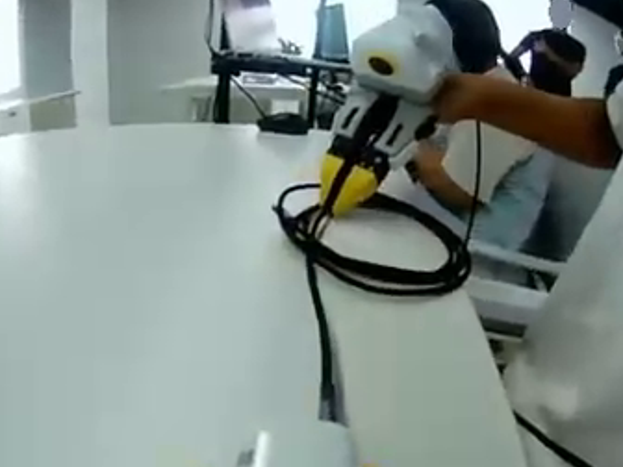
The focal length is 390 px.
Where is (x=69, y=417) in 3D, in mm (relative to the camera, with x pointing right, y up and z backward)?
(-104, -76, -130)

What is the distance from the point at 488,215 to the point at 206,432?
0.90m

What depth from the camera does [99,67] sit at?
390.8cm

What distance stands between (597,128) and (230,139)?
528 millimetres

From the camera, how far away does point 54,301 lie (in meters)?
0.20

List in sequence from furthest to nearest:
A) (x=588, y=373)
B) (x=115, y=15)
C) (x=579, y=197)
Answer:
1. (x=115, y=15)
2. (x=579, y=197)
3. (x=588, y=373)

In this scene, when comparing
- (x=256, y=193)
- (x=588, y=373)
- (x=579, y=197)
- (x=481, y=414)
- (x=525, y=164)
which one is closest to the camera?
(x=481, y=414)

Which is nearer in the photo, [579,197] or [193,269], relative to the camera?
[193,269]

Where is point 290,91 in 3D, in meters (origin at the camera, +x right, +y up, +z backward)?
(-0.096, 0.718, -1.880)

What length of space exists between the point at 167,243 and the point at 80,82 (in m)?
4.51

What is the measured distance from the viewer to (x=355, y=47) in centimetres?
30.9

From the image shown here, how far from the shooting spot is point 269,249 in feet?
0.93

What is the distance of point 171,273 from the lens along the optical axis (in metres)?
0.24

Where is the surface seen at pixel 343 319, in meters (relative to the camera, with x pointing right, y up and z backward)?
(0.018, -0.048, -0.215)

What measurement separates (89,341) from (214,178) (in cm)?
27.7

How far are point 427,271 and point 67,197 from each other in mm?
365

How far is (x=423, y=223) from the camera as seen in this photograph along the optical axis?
1.168 feet

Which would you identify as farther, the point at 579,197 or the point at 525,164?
the point at 525,164

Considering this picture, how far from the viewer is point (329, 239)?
30.7 centimetres

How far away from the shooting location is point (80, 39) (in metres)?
3.44

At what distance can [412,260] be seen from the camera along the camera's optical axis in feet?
0.95

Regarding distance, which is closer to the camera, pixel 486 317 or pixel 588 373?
pixel 588 373

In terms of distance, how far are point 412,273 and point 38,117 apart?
404.7 centimetres
